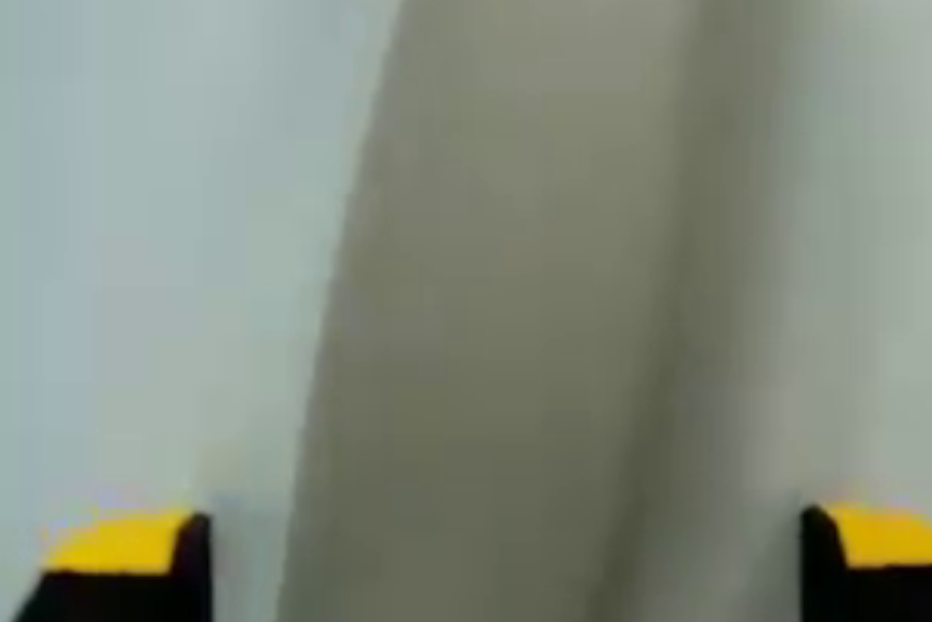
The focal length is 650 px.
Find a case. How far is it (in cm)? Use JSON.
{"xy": [539, 167], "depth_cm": 12.2}
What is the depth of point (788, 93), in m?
0.13
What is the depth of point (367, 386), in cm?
11.5
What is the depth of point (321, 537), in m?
0.11
